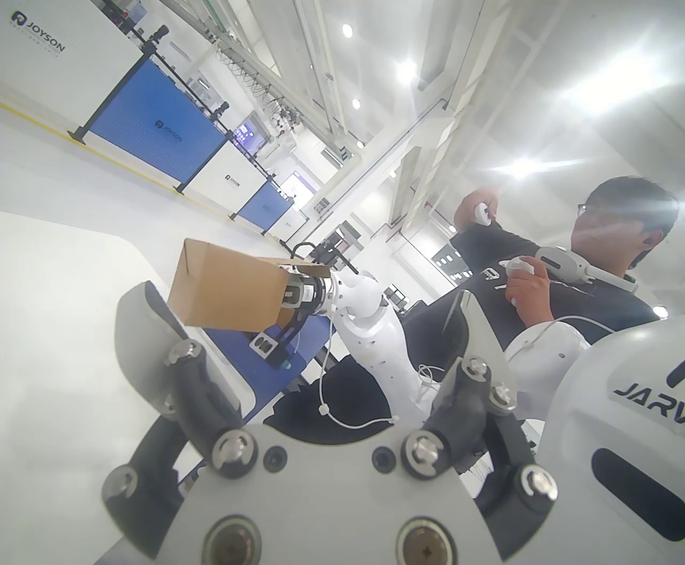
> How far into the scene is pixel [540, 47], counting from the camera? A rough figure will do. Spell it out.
three hundred forty-three centimetres
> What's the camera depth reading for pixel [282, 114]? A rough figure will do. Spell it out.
six hundred twenty-two centimetres
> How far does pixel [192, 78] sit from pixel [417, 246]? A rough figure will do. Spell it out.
six hundred seventy-four centimetres
